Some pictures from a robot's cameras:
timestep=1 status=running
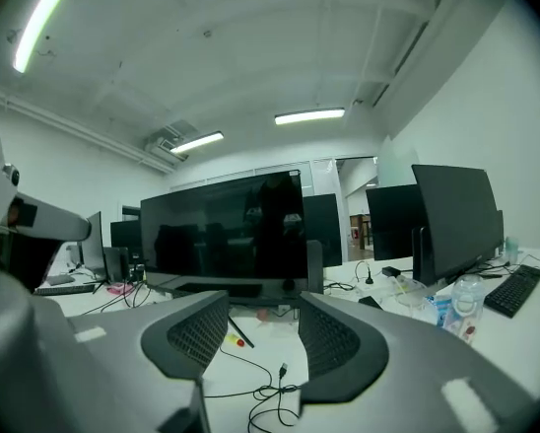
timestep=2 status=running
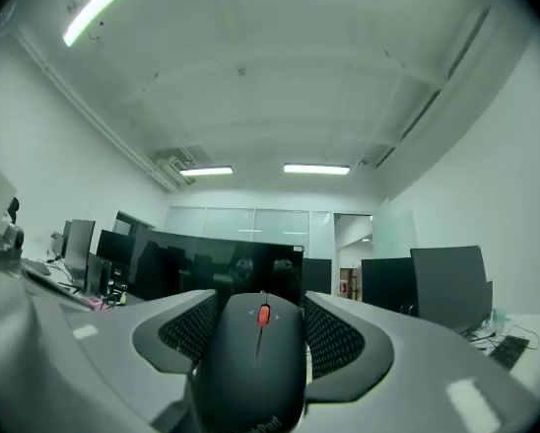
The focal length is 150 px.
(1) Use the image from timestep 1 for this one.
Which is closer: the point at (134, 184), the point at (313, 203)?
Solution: The point at (313, 203).
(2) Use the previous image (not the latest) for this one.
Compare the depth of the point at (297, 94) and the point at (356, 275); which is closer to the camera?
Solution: The point at (356, 275).
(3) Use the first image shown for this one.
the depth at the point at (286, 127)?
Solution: 2.96 metres.
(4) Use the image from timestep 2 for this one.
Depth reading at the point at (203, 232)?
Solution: 3.14 metres.
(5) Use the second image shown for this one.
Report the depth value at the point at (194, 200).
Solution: 3.41 metres.
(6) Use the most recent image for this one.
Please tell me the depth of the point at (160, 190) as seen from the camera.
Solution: 3.27 metres.
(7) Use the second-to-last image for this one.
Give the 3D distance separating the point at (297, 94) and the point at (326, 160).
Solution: 1.45 metres.
